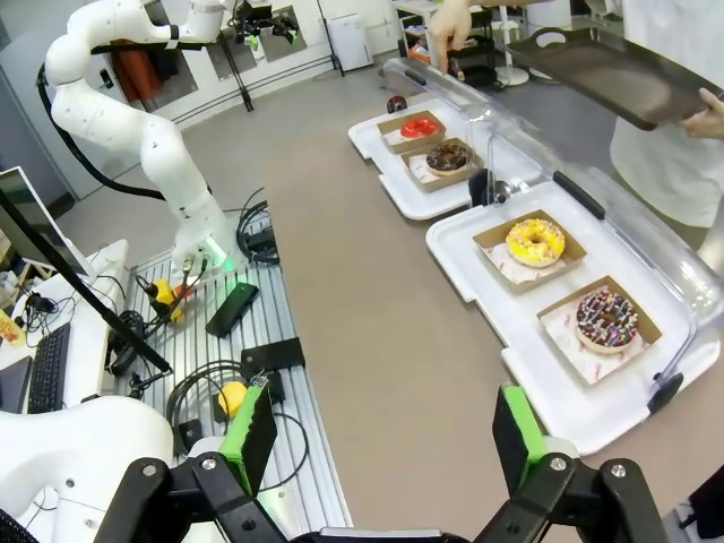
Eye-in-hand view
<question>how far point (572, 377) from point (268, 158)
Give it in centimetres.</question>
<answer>93.2 centimetres</answer>
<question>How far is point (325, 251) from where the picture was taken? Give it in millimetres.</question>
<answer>771 millimetres</answer>
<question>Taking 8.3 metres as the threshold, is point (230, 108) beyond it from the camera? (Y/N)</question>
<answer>N</answer>
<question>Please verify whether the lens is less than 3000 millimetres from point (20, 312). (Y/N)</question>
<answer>Y</answer>
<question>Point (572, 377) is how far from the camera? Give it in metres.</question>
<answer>0.481 metres</answer>
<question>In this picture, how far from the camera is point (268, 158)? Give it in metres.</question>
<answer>1.085 metres</answer>
